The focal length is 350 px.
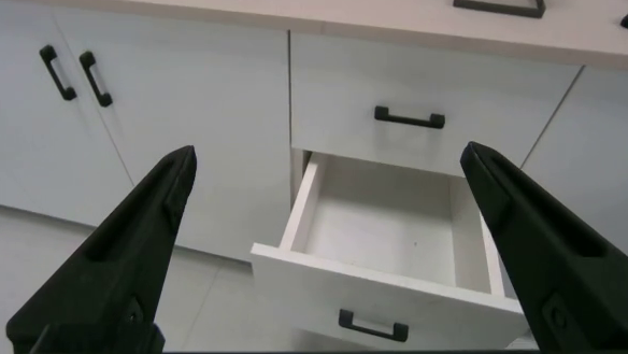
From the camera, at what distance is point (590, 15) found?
496 mm

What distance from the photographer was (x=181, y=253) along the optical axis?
3.428 feet

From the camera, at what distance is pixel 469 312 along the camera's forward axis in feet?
1.499

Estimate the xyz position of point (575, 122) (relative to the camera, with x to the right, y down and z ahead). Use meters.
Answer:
(0.359, -0.075, 0.485)

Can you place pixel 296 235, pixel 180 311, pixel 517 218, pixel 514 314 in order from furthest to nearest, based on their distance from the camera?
pixel 180 311, pixel 296 235, pixel 514 314, pixel 517 218

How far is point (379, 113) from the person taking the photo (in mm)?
525

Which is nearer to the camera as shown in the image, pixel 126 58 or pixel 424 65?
pixel 424 65

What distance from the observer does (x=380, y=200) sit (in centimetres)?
77.2

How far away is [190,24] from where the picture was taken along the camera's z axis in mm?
505

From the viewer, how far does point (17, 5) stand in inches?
21.64

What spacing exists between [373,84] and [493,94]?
163 mm

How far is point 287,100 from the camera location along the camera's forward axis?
56.1 cm

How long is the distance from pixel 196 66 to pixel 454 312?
1.717 ft

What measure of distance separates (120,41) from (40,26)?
5.81 inches

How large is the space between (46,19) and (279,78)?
39.4cm

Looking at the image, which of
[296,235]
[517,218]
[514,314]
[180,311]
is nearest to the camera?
[517,218]

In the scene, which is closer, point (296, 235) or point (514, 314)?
point (514, 314)

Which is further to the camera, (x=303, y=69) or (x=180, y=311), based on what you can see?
(x=180, y=311)

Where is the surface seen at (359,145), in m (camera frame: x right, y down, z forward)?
(0.076, -0.052, 0.591)

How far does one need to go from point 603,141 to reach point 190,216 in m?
0.802

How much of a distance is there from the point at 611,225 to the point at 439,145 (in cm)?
33.1

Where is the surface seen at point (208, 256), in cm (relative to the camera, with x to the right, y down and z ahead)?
(-31.7, 23.8, 103.7)

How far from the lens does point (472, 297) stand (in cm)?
44.6
